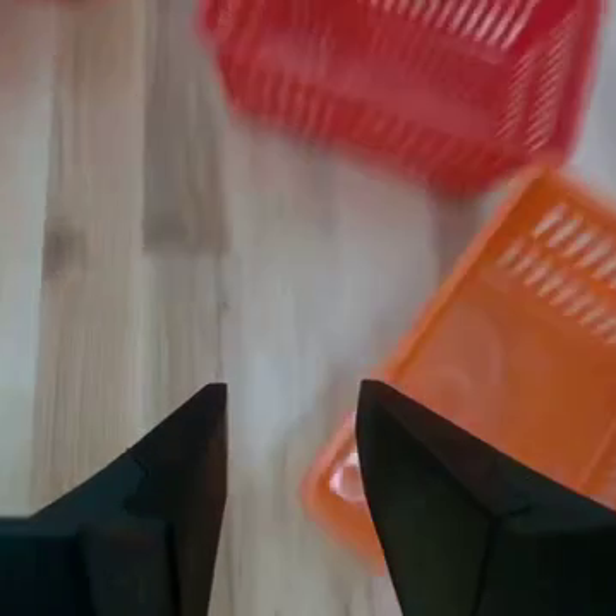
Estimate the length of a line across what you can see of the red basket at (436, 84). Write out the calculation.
True span ~ 14.6 cm
Edge pixels: (229, 97), (585, 97)
Span in pixels = 585 - 229 = 356 px
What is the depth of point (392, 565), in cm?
8.6
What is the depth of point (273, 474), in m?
0.224
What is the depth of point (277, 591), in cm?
21.2
